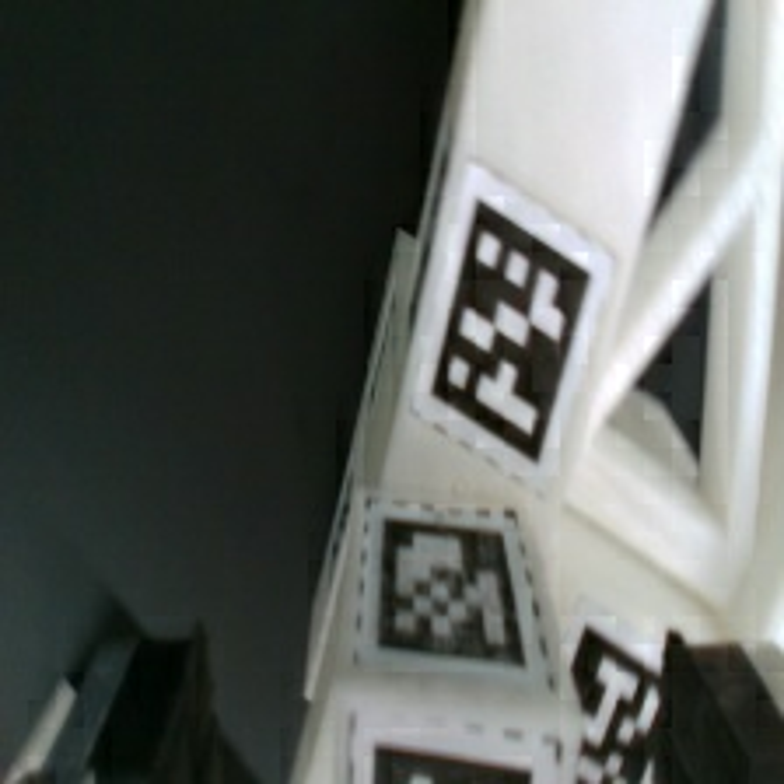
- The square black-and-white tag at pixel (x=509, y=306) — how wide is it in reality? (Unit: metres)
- Approximately 0.026 metres.
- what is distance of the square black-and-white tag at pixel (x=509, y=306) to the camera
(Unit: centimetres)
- Approximately 8.9 centimetres.
